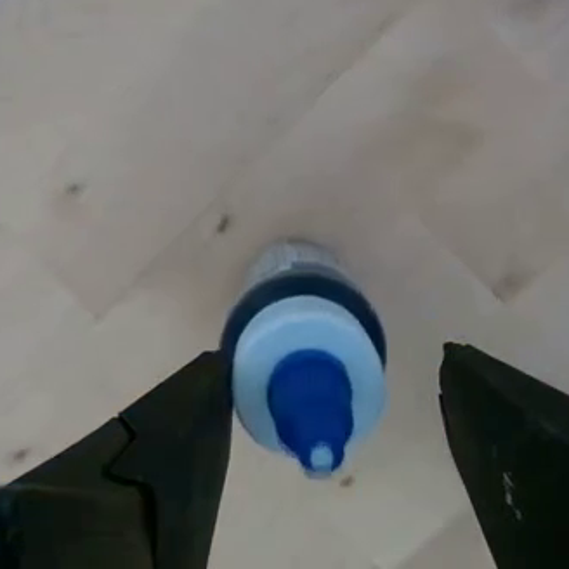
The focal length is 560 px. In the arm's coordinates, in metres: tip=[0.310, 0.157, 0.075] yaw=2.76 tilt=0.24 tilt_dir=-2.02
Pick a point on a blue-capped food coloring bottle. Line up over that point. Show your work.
Blue-capped food coloring bottle: pixel (304, 361)
Where the gripper would land: (332, 359)
Offset right in the image: about -0.006 m
Offset up in the image: about 0.002 m
Image right, in the arm's axes = (cos(yaw), sin(yaw)) = (cos(2.76), sin(2.76)) = (-0.928, 0.372)
Image up, in the arm's axes = (-sin(yaw), cos(yaw)) = (-0.372, -0.928)
Move = offset right * image right + offset up * image up = -0.006 * (-0.928, 0.372) + 0.002 * (-0.372, -0.928) = (0.005, -0.004) m
New position = tip + move = (0.310, 0.157) + (0.005, -0.004) = (0.315, 0.153) m
Distance to move = sqrt(0.005^2 + (-0.004)^2) = 0.006 m
Lined up before moving (within 0.02 m)? 0.006 < 0.02, so yes
